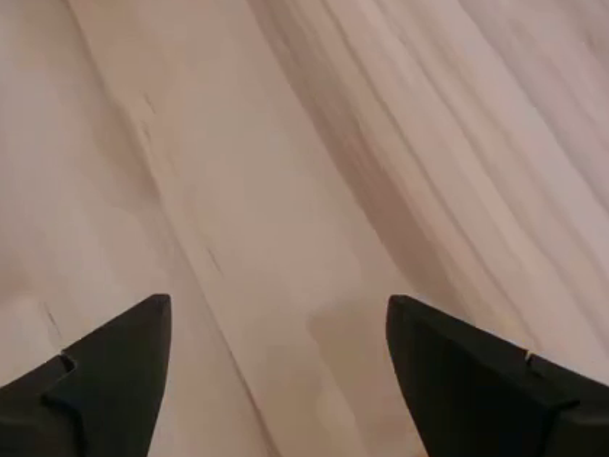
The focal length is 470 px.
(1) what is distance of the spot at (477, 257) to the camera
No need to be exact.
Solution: That's 31 cm.
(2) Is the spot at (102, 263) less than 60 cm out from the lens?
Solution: Yes
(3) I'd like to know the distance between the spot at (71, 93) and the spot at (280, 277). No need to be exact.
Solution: Around 18 cm.
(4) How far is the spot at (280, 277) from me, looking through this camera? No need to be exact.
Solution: Its depth is about 29 cm.
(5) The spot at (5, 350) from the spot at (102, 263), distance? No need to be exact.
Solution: Approximately 7 cm.
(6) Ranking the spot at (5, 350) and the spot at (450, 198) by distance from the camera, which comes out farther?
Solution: It would be the spot at (450, 198).
